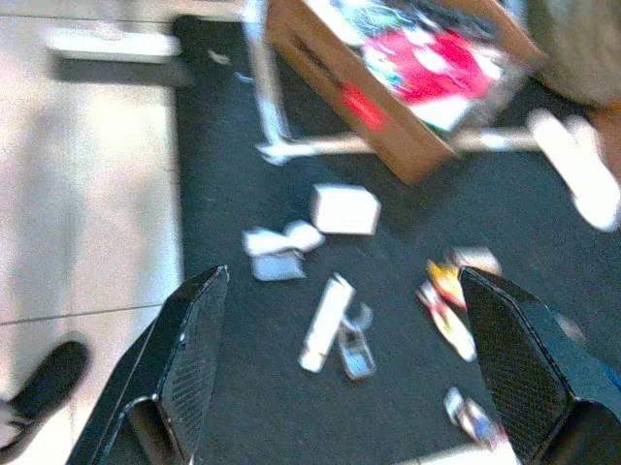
Prompt: If this image were a map with north pointing down, which of the white tube or the black shoe would lie further north?
Response: The black shoe

Prompt: In a mirrored, selfie-style preview of this shot, which way from the white tube is the black shoe: left or right?
Response: Right

Prompt: If you pan a magnifier downward starting at the photo's top edge, which of the white tube or the black shoe does it pass over first?
Response: The white tube

Prompt: If only the right half of the picture were kept, would the black shoe be cropped out?
Response: Yes

